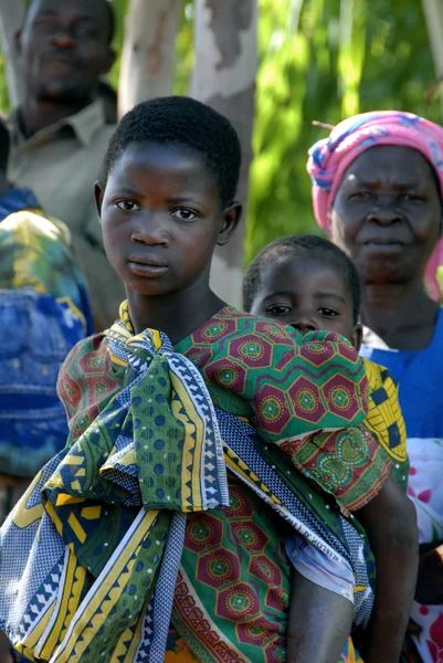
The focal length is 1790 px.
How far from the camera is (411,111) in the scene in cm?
1402

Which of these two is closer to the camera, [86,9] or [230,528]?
[230,528]

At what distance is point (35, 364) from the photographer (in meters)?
5.66

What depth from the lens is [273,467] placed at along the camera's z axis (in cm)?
361

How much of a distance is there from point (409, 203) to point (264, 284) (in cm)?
133

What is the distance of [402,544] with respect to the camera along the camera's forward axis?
12.6ft

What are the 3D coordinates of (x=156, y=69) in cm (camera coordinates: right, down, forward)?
(-31, -126, 862)

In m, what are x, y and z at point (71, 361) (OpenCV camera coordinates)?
(-0.33, 0.07, 3.88)

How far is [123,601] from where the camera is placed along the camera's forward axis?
10.9ft

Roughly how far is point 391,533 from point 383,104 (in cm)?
1009

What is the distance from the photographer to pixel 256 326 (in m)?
3.64

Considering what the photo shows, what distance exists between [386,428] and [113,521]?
0.84 m

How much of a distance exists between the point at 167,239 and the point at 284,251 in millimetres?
1089

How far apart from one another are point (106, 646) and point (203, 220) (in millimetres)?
874

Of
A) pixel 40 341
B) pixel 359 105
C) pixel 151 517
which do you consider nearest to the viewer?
pixel 151 517

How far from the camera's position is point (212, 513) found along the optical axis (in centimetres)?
356

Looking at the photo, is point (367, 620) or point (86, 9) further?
point (86, 9)

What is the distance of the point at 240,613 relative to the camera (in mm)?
3494

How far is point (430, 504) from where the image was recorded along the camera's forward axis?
15.9 ft

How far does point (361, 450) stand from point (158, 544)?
1.64 ft

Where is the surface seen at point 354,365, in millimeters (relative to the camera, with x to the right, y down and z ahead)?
(269, 68, 3630)

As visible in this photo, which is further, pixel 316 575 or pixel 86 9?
pixel 86 9

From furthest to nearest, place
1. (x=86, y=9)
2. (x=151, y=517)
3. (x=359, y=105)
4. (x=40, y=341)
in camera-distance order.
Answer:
(x=359, y=105) → (x=86, y=9) → (x=40, y=341) → (x=151, y=517)
